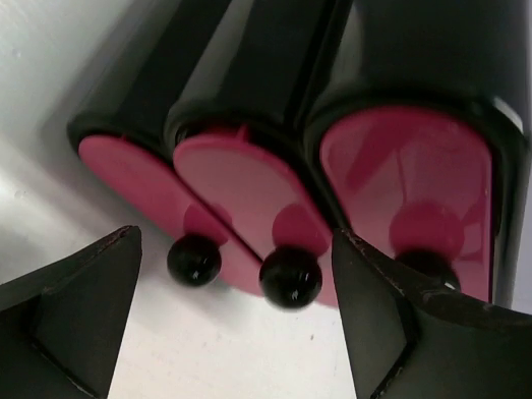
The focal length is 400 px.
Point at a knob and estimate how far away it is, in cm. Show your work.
Pixel: (290, 277)
Opposite edges: (290, 245), (290, 308)
Span in the image = 308 - 245 = 63 px
Actual span ≈ 2.9 cm
Depth = focal length · actual span / span in the image = 400 · 2.9 / 63 = 18.4 cm
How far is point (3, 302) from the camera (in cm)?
7.7
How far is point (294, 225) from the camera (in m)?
0.173
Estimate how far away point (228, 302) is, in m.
0.319
